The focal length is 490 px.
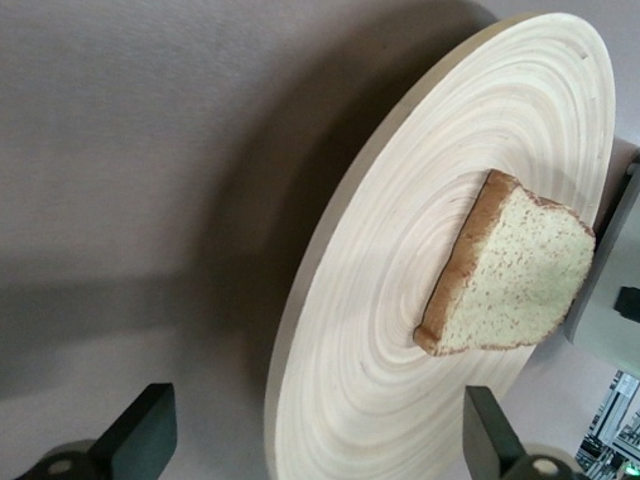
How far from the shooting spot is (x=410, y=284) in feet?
0.90

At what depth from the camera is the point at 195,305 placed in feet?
0.64

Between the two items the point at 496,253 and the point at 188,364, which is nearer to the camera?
the point at 188,364

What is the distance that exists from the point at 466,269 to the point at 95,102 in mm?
211

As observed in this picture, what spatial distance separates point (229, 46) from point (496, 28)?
0.10m

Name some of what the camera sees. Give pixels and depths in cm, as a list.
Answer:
- toast [511,281]: 30.9 cm

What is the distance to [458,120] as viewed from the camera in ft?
0.73

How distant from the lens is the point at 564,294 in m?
0.37

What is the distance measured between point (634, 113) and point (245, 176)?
452mm

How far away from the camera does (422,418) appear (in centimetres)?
33.0

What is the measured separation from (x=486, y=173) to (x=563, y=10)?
0.12 m

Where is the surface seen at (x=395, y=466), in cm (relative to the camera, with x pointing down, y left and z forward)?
(14.4, -4.9, 31.2)

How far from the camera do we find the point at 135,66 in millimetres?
144

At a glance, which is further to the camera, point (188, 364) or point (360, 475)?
point (360, 475)

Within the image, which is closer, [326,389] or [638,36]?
[326,389]

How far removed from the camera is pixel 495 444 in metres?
0.12

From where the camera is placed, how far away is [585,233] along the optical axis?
13.58 inches

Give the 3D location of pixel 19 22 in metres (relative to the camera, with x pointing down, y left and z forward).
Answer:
(-0.053, 0.073, 0.122)
